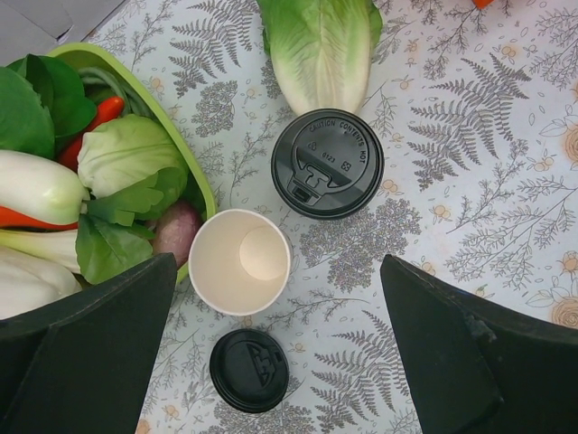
Query: Could you tell me whether the loose lid would fit into a gap 5 cm wide? Return a boolean.
Result: false
Query: Who's closer to the camera, the loose lid or the green tray?
Result: green tray
Query: Which one is more distant from the lens: the lettuce leaf or the empty cup?
Result: empty cup
Query: I need the actual distance from the loose lid at (x=250, y=369) to the lettuce leaf at (x=321, y=46), not the on-screen one. (in centimetres) Leave out the unit.
Result: 33.7
